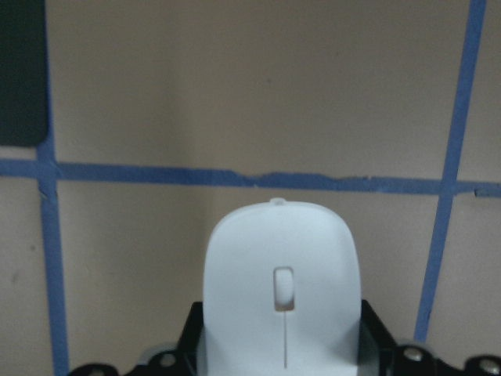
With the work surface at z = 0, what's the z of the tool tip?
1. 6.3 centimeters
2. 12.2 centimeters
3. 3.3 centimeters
1
